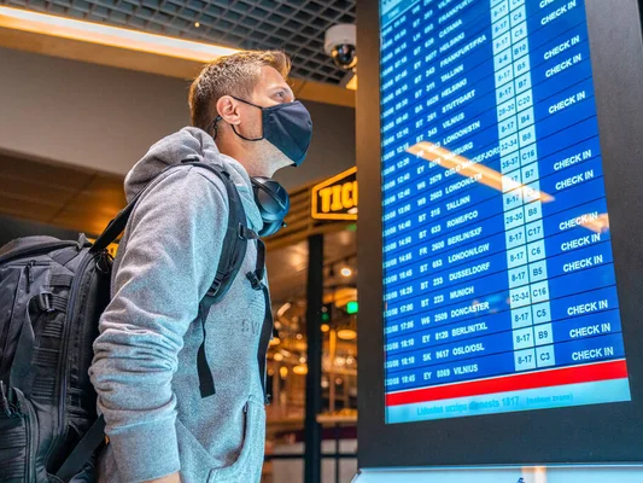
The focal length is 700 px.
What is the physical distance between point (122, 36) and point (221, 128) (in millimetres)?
2349

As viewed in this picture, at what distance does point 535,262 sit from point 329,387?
7.17 m

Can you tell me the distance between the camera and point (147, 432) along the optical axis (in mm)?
1129

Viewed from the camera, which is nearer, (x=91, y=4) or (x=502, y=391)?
(x=502, y=391)

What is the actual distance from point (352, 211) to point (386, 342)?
2.40 meters

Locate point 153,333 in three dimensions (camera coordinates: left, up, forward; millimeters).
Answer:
(277, -153, 1157)

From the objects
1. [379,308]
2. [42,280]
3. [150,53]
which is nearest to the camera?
[42,280]

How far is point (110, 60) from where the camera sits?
474 centimetres

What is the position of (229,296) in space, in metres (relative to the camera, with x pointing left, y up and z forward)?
(0.19, -0.11, 1.43)

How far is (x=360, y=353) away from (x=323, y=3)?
2028mm

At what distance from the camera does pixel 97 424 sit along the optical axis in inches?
47.6

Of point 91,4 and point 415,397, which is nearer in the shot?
point 415,397

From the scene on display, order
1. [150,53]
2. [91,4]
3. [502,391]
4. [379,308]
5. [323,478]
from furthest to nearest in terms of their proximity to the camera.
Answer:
[323,478] → [150,53] → [91,4] → [379,308] → [502,391]

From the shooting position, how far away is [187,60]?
458 centimetres

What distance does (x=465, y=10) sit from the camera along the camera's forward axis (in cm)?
203

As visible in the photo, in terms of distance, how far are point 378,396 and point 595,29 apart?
1132mm

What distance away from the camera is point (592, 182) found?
4.97 feet

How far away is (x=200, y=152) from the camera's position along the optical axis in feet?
5.10

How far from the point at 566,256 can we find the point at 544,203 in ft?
0.49

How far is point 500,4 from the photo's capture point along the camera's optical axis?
1.91 m

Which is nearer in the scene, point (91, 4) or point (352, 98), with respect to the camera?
point (91, 4)

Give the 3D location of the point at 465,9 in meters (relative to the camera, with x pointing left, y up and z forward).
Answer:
(-0.41, 0.67, 2.03)

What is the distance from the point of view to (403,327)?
202 cm
